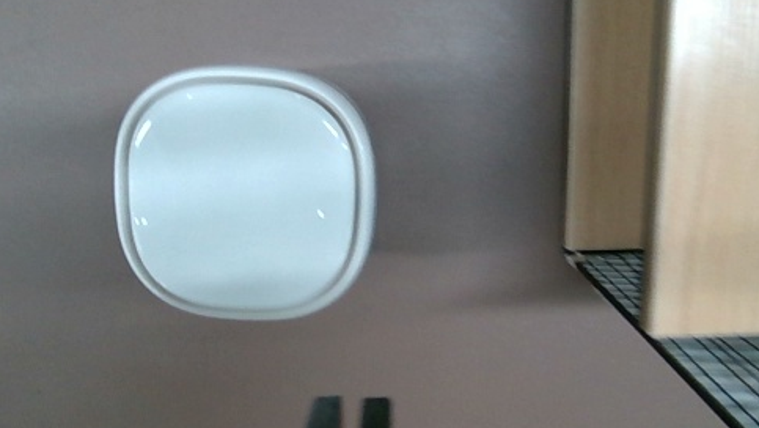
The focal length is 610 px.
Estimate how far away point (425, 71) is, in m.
0.426
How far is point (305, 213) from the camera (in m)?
0.308
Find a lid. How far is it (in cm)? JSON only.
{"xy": [247, 162], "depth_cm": 30.0}
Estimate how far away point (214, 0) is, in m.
0.415
